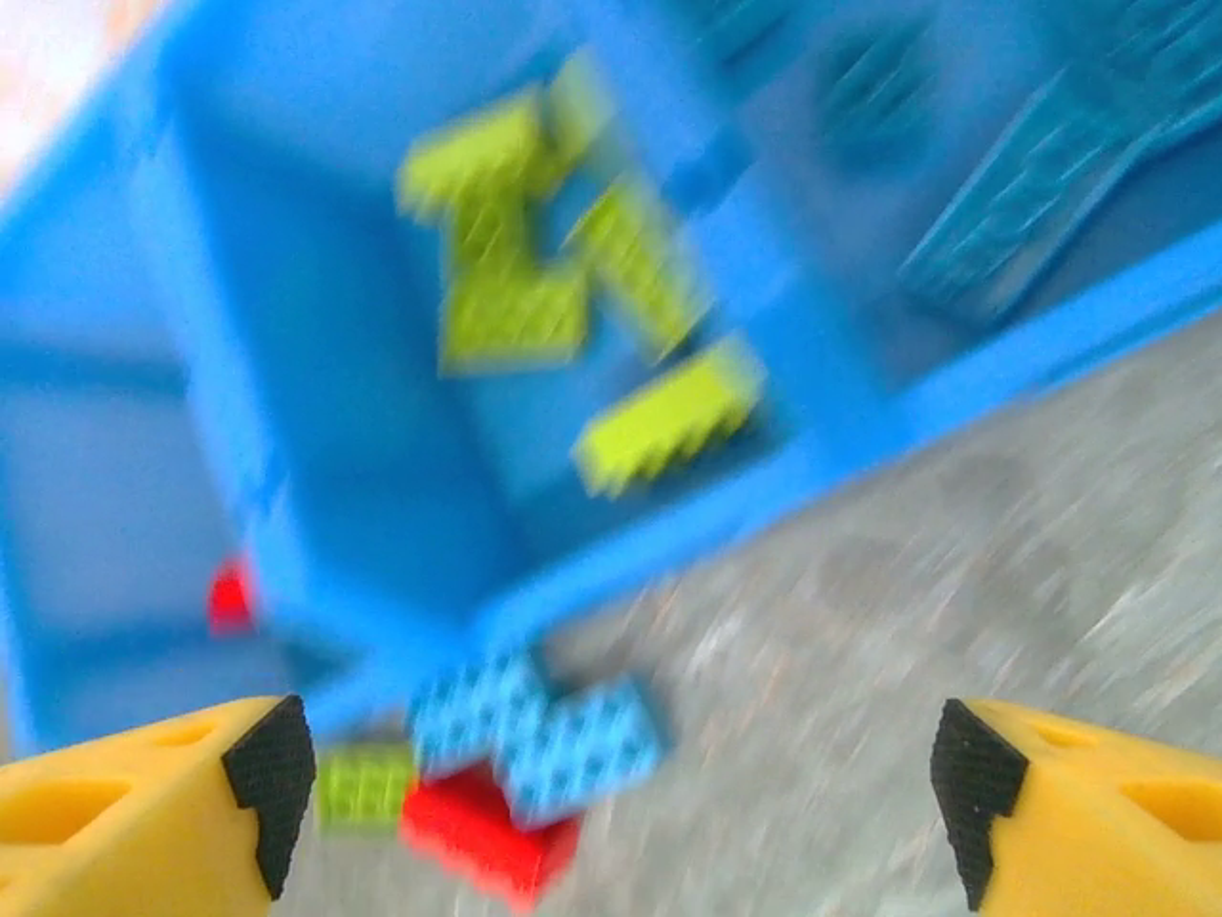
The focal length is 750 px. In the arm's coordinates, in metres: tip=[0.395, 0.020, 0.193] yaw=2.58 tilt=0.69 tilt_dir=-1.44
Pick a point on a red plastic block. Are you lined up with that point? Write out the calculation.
Red plastic block: pixel (455, 816)
Where the gripper would land if lowered vertically: (868, 586)
Gap right in the picture ≈ -0.146 m
Gap up in the picture ≈ -0.091 m
Picture right, in the arm's axes = (cos(yaw), sin(yaw)) = (cos(2.58), sin(2.58)) = (-0.846, 0.533)
Picture up, in the arm's axes = (-sin(yaw), cos(yaw)) = (-0.533, -0.846)
Move = gap right × picture right + gap up × picture up = -0.146 × (-0.846, 0.533) + (-0.091) × (-0.533, -0.846) = (0.172, -0.001) m
New position = tip + move = (0.395, 0.020) + (0.172, -0.001) = (0.567, 0.019) m
Distance to move = √(0.172² + (-0.001)²) = 0.172 m
Lined up (within 0.02 m)? 0.172 ≥ 0.02, so no
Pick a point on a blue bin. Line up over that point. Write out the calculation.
Blue bin: pixel (409, 511)
Where the gripper would land if lowered vertically: (868, 586)
Gap right in the picture ≈ -0.140 m
Gap up in the picture ≈ 0.025 m
Picture right, in the arm's axes = (cos(yaw), sin(yaw)) = (cos(2.58), sin(2.58)) = (-0.846, 0.533)
Picture up, in the arm's axes = (-sin(yaw), cos(yaw)) = (-0.533, -0.846)
Move = gap right × picture right + gap up × picture up = -0.140 × (-0.846, 0.533) + 0.025 × (-0.533, -0.846) = (0.105, -0.096) m
New position = tip + move = (0.395, 0.020) + (0.105, -0.096) = (0.500, -0.076) m
Distance to move = √(0.105² + (-0.096)²) = 0.142 m
Lined up before moving (within 0.02 m)? 0.142 ≥ 0.02, so no
